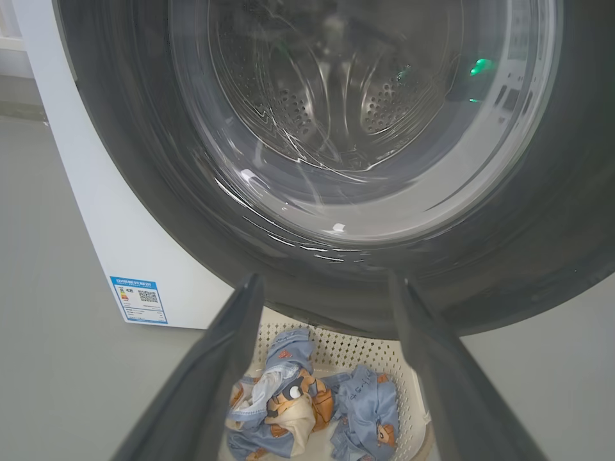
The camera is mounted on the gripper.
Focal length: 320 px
[request] Is the spot at pixel 12,380 nearer to the camera than the spot at pixel 13,63, or the other way round?
[reply] the spot at pixel 12,380
[request] How far does the spot at pixel 68,392 lie from the point of view of this shot?
[reply] 48.0 centimeters
[request] camera to the spot at pixel 61,82 distance pls
[reply] 32.0 centimeters
[request] Camera-to-spot at pixel 132,412 range?
[reply] 46.8 centimeters
[request] Let me know the depth of the spot at pixel 103,438.
[reply] 44.0 centimeters
[request] How far away does the spot at pixel 381,410 sit from the point where this was shot?
[reply] 41.5 centimeters
